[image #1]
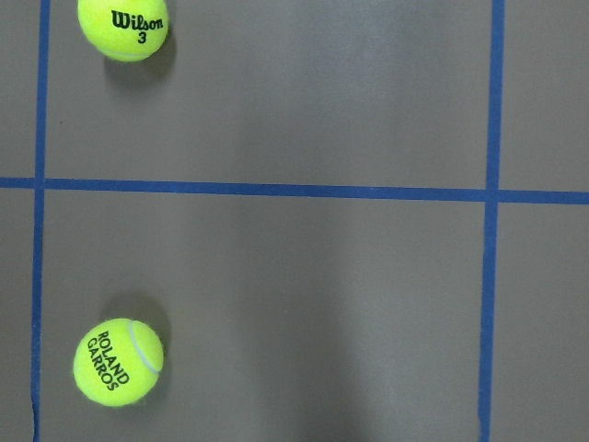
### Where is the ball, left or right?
left

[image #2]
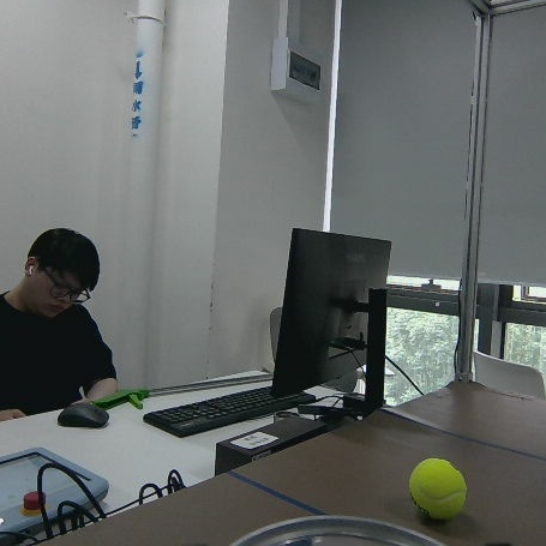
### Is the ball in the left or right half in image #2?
right

